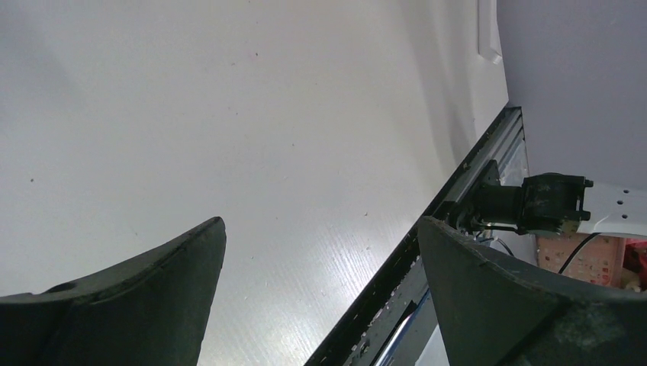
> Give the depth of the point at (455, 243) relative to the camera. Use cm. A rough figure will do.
11 centimetres
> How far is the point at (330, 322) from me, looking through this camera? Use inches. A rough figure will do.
13 inches
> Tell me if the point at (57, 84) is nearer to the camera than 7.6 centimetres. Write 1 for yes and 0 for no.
0
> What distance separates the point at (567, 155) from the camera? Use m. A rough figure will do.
0.73 metres
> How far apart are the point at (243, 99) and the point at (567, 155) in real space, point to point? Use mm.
769 millimetres
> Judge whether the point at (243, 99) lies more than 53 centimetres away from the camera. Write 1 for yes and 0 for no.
0
